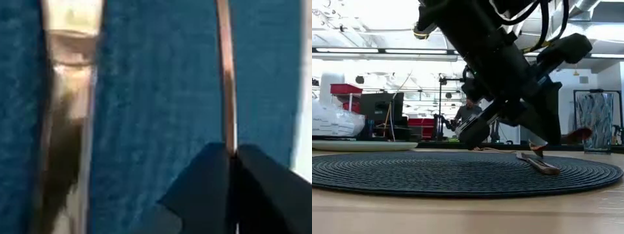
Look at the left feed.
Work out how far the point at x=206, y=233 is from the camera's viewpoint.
approximately 6.6 cm

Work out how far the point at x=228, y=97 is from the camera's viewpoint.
approximately 12.5 cm

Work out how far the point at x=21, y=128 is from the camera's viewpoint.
approximately 10.7 cm

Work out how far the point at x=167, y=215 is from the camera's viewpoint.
approximately 7.2 cm

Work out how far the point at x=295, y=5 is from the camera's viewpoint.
approximately 16.2 cm

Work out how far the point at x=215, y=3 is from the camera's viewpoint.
approximately 13.4 cm

